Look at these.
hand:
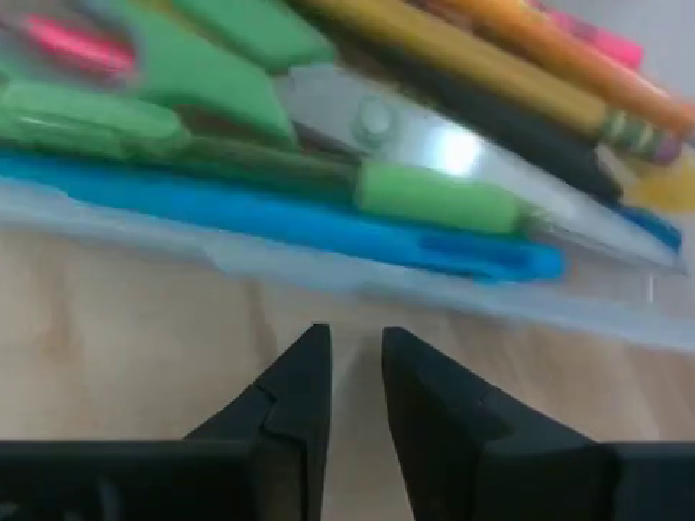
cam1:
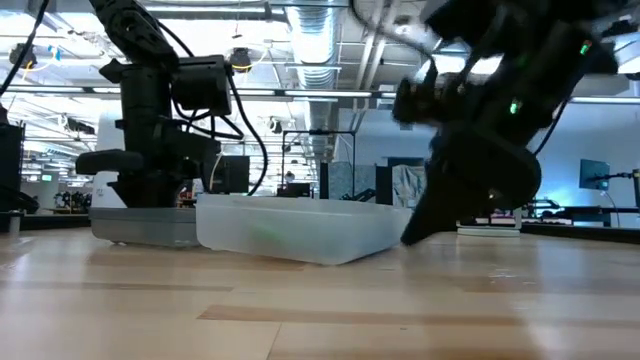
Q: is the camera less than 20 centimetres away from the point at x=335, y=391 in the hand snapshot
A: Yes
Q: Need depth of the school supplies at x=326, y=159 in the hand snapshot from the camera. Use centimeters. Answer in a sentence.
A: From the look of it, the school supplies at x=326, y=159 in the hand snapshot is 9.7 centimetres from the camera.
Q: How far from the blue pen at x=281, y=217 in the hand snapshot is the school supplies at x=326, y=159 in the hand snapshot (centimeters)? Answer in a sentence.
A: The segment joining the school supplies at x=326, y=159 in the hand snapshot and the blue pen at x=281, y=217 in the hand snapshot has a length of 1.5 centimetres.
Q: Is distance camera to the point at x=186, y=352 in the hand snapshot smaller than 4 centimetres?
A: No
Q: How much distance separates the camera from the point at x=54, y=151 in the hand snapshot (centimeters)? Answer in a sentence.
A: The point at x=54, y=151 in the hand snapshot appears at a camera distance of 9.3 centimetres.
